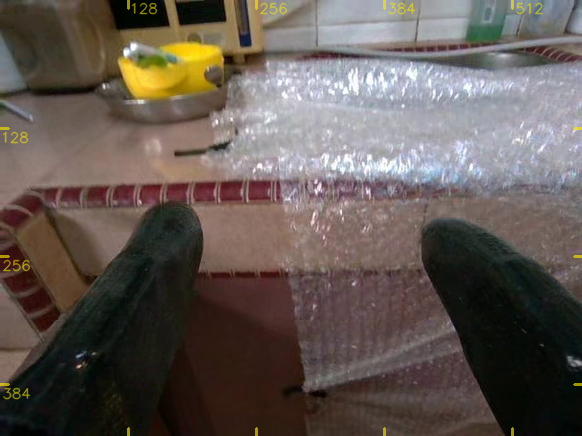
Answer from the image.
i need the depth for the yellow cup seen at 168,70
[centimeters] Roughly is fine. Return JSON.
{"answer_cm": 34}
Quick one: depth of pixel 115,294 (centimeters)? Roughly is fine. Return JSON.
{"answer_cm": 6}
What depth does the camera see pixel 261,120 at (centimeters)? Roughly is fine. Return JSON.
{"answer_cm": 29}
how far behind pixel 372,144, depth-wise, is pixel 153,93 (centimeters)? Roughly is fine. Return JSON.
{"answer_cm": 10}
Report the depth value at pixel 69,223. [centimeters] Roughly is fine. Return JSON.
{"answer_cm": 27}
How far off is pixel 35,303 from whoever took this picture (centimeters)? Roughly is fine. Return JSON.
{"answer_cm": 27}
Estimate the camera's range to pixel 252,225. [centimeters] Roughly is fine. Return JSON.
{"answer_cm": 26}
